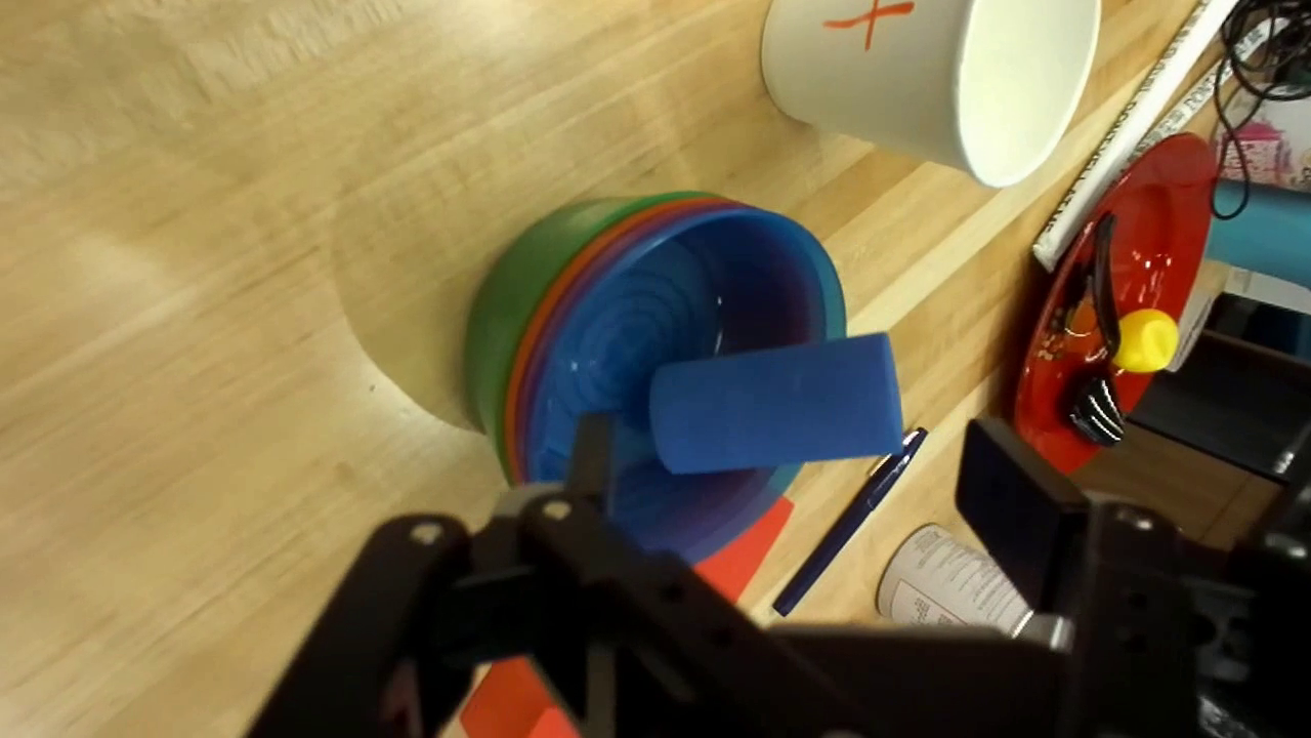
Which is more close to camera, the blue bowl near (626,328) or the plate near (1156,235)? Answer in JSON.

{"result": "blue bowl"}

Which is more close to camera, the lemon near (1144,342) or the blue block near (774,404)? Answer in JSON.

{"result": "blue block"}

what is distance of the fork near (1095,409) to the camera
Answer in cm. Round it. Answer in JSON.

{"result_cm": 58}

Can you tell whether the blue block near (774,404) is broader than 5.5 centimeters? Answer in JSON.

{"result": false}

